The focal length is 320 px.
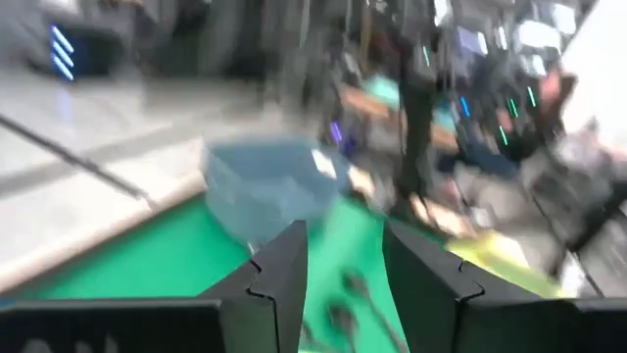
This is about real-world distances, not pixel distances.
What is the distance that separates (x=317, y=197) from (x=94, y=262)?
0.42m

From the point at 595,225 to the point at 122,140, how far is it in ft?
8.14

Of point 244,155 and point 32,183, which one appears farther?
point 32,183

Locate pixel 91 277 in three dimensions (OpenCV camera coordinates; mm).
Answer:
(-280, 122, 390)

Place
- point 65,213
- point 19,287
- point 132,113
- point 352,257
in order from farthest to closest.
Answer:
point 132,113 > point 65,213 > point 352,257 > point 19,287

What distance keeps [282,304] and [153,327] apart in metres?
0.03

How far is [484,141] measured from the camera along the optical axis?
212.8 cm

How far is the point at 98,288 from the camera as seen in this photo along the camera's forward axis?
0.38m

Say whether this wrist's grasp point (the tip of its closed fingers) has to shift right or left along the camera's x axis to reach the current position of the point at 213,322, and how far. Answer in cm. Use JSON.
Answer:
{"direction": "left", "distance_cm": 2.2}

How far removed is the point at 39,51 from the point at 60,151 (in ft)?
4.78

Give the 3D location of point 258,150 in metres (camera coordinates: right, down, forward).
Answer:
(-0.120, -0.059, 0.647)

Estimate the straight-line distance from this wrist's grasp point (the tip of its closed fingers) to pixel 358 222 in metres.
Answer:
0.60

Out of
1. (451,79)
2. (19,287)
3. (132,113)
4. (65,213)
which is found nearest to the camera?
(19,287)

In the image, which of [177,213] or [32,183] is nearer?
[177,213]

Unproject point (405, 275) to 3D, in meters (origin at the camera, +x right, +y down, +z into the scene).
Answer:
(0.024, 0.026, 0.085)

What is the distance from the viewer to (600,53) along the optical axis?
3.29 meters

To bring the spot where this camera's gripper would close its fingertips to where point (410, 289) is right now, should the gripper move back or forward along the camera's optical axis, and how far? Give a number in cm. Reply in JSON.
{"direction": "back", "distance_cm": 2.8}

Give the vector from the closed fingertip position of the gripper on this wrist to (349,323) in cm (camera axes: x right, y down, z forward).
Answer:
(3.6, 18.7, 34.4)

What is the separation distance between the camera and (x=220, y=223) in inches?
21.51

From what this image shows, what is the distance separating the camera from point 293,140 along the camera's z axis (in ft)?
2.31

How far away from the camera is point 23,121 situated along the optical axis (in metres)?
2.01

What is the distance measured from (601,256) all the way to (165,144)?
407.8cm

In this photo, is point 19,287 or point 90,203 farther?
point 90,203

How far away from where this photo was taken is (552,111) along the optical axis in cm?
204.6

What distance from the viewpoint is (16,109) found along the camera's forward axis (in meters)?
2.11

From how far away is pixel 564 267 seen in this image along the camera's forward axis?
653 mm

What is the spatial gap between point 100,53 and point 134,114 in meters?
0.74
